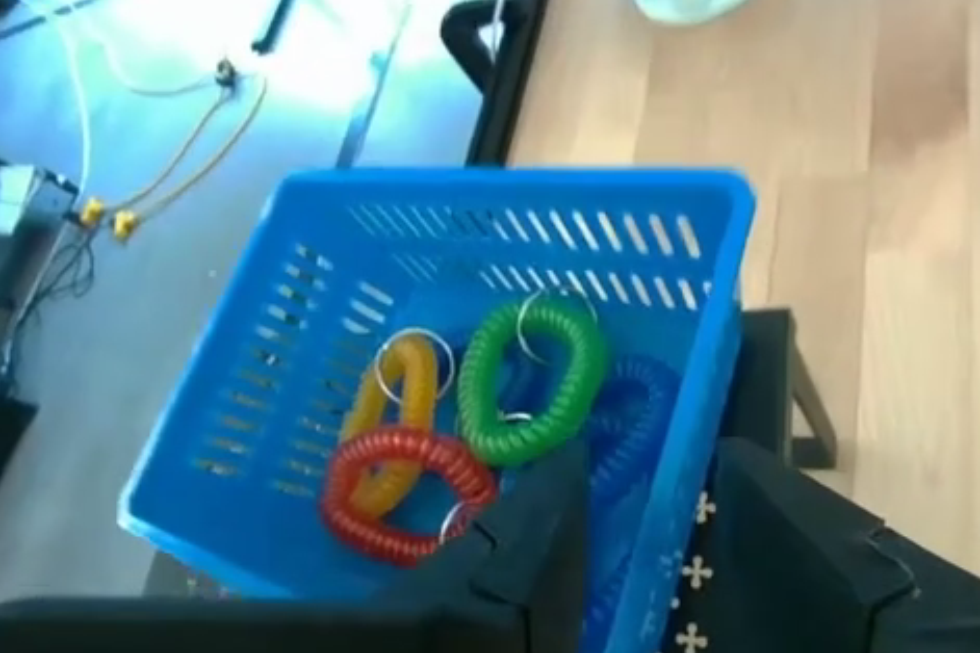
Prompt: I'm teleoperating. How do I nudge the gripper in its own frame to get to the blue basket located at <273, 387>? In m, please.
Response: 0.111 m to the left, 0.028 m down, 0.100 m forward

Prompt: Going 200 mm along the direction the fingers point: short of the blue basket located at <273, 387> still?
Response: No

